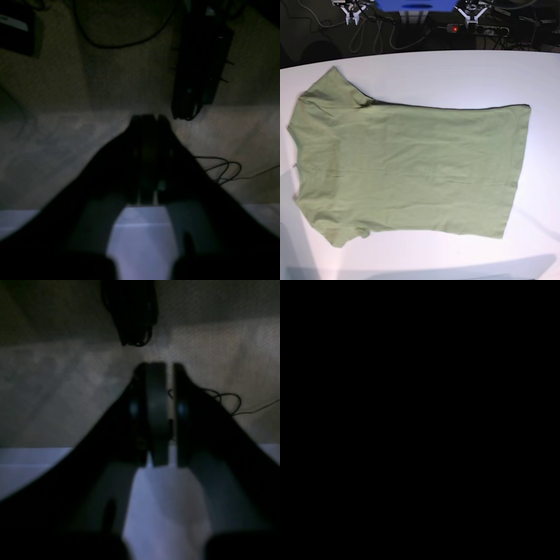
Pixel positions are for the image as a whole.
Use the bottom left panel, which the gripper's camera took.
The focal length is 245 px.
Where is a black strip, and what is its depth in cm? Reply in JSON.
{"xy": [129, 292], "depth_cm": 54.7}
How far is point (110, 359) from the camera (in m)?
0.76
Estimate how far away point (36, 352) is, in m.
0.75
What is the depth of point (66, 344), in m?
0.72
